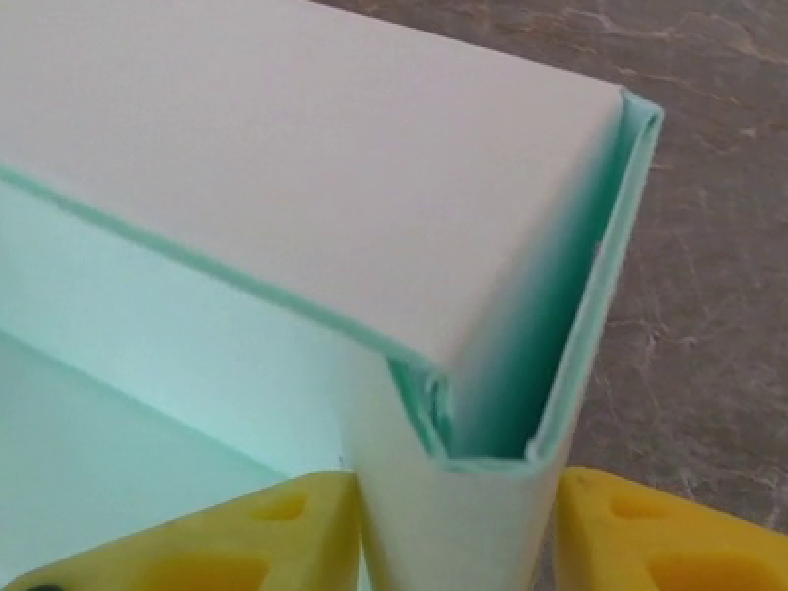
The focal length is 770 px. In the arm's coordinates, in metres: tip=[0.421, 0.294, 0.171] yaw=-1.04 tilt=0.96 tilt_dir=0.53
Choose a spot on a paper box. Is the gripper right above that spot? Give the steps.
Paper box: at (184, 239)
Where the gripper would land: (460, 503)
Gap right in the picture ~ -0.025 m
Gap up in the picture ~ 0.017 m
Picture right, in the arm's axes = (cos(yaw), sin(yaw)) = (cos(-1.04), sin(-1.04)) = (0.506, -0.862)
Picture up, in the arm's axes = (-sin(yaw), cos(yaw)) = (0.862, 0.506)
Move = gap right * picture right + gap up * picture up = -0.025 * (0.506, -0.862) + 0.017 * (0.862, 0.506) = (0.002, 0.030) m
Goal = tip + move = (0.421, 0.294) + (0.002, 0.030) = (0.423, 0.324) m
Length of the move = sqrt(0.002**2 + 0.030**2) = 0.030 m
Lined up (within 0.02 m)? 0.030 >= 0.02, so no
